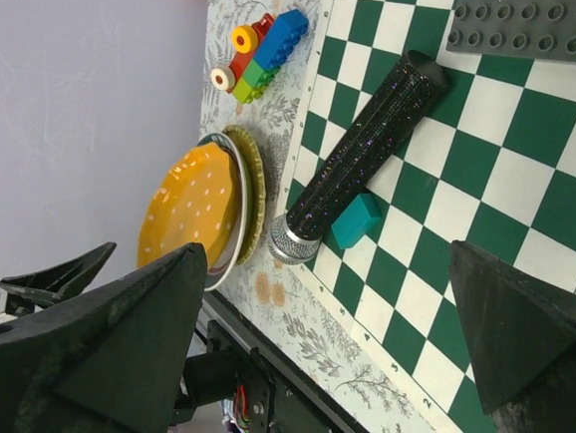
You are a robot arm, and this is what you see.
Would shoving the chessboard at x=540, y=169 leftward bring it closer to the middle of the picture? yes
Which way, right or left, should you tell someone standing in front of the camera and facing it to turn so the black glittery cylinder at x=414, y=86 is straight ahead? left
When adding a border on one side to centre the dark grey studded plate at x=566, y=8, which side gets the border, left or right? right
